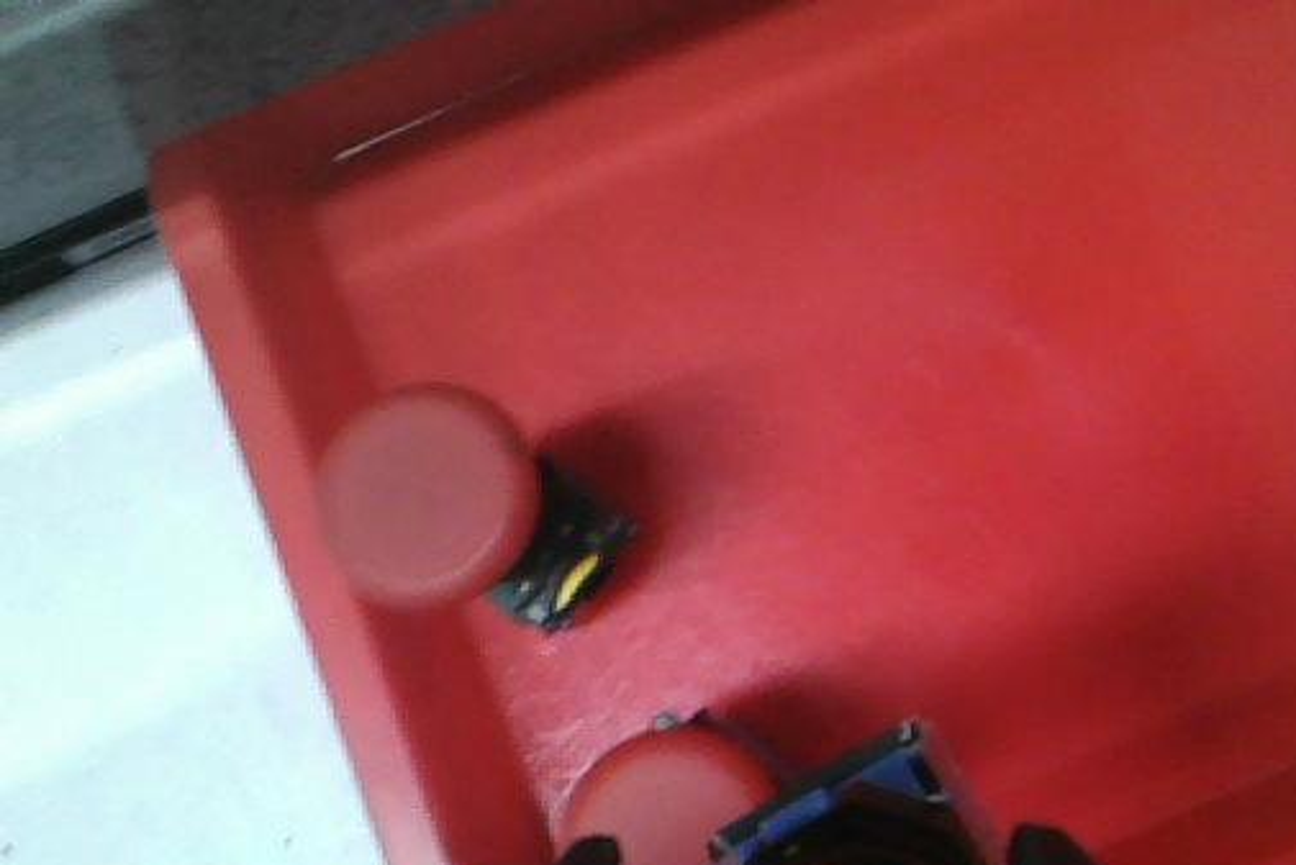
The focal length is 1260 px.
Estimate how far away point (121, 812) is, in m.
0.291
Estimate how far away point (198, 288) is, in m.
0.272
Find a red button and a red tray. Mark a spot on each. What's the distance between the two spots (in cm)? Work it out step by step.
Red button: at (429, 486), depth ≈ 21.4 cm
Red tray: at (1125, 391), depth ≈ 28.4 cm
Gap across the image ≈ 13.8 cm
Depth gap = 28.4 − 21.4 = 7.0 cm
Straight-line distance = √(gap across the image² + depth gap²) = √(13.8² + 7.0²) = 15.5 cm
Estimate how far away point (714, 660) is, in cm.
28.2
